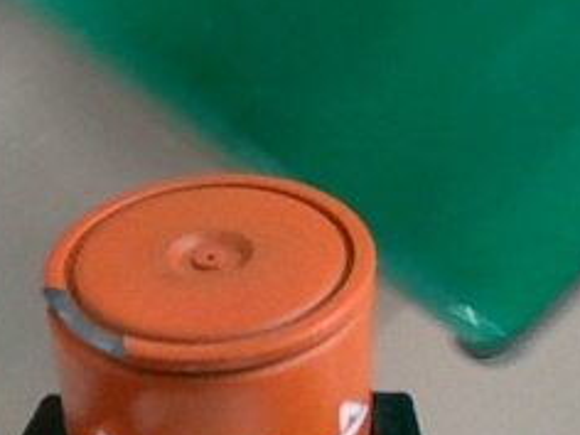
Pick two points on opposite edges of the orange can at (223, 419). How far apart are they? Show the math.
Physical size: about 4.0 cm
Endpoints: (65, 419), (369, 419)
Apparent size = 369 - 65 = 304 px
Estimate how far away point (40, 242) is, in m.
0.264
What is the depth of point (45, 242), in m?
0.264
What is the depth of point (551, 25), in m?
0.193
